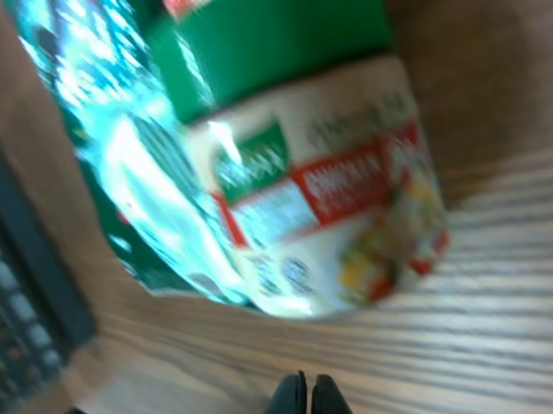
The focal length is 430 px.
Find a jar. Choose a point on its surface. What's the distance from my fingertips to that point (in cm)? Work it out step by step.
Where the fingertips would meet: pixel (307, 394), depth ≈ 9.5 cm
Jar: pixel (304, 140), depth ≈ 9.7 cm
Forward = object depth − fingertip depth = 9.7 − 9.5 = 0.2 cm
Right of the fingertips ≈ -0.1 cm
Down from the fingertips ≈ -5.6 cm
Total distance = √(forward² + right² + down²) = √(0.2² + (-0.1)² + (-5.6)²) = 5.6 cm
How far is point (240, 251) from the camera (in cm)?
11.7
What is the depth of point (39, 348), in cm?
42.9
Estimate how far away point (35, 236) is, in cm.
45.0
